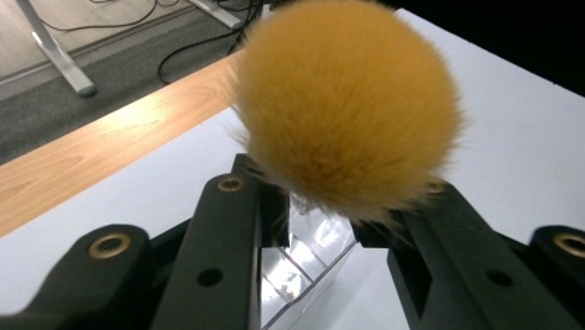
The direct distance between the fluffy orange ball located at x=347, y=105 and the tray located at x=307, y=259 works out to 0.209 m.
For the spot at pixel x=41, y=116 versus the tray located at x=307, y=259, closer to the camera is the tray located at x=307, y=259.
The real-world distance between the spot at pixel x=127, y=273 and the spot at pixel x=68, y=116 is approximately 1.470 m.
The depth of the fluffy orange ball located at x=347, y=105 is 0.069 m.
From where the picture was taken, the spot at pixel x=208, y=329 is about 0.046 m away.
